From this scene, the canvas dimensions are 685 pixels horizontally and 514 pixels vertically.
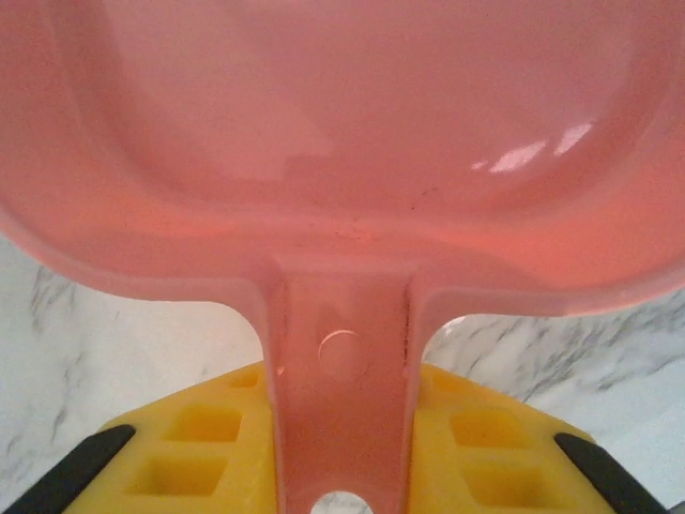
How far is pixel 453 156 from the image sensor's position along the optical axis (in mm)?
89

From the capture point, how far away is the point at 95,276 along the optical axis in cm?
6.7

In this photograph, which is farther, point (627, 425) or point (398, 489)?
point (627, 425)

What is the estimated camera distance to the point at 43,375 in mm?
113

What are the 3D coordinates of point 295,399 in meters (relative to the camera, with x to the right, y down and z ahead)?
(-0.008, 0.025, 0.073)

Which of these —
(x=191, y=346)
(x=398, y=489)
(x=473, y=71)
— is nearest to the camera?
(x=398, y=489)

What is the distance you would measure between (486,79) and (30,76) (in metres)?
0.090

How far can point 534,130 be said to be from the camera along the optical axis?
0.285ft

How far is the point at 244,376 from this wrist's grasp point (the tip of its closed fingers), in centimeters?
2.6

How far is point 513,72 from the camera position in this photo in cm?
8.4

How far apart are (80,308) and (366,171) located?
83 mm

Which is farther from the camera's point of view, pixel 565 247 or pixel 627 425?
pixel 627 425

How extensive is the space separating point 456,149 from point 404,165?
0.011 meters

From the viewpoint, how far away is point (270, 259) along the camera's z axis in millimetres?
71

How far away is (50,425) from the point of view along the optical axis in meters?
0.115

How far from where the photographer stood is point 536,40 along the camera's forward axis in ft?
0.270

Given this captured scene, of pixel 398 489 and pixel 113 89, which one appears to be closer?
pixel 398 489

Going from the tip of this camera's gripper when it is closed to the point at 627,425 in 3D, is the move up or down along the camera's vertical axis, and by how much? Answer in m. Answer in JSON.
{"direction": "down", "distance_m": 0.017}

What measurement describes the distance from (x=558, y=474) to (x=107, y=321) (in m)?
0.106

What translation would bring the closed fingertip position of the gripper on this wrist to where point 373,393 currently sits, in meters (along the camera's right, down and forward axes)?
(0.004, -0.007, -0.027)

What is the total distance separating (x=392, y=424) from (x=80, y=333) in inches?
3.43

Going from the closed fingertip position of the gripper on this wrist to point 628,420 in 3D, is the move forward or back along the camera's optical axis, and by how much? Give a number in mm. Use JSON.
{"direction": "forward", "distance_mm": 19}

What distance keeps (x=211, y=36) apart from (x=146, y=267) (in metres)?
0.051

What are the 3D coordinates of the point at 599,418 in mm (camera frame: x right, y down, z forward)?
(71, 45, 114)

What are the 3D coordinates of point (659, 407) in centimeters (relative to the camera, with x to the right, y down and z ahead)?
(8.7, 4.2, 11.3)

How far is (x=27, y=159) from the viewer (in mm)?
76

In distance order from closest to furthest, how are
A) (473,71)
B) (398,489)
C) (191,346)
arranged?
(398,489) → (473,71) → (191,346)
